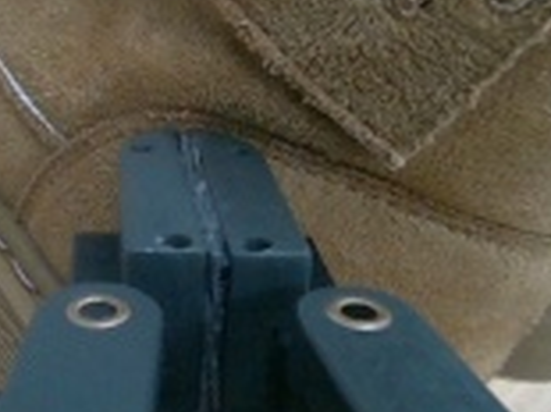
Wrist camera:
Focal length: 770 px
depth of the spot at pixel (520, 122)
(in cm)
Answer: About 12.2 centimetres.
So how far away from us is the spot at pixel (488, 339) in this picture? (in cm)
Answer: About 13.0 centimetres.
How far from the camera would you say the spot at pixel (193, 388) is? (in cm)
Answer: About 8.9 centimetres.
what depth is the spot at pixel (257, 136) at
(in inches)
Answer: About 4.7 inches.
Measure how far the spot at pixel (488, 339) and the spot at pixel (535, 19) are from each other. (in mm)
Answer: About 50 millimetres.
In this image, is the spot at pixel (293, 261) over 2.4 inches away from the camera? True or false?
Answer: True.
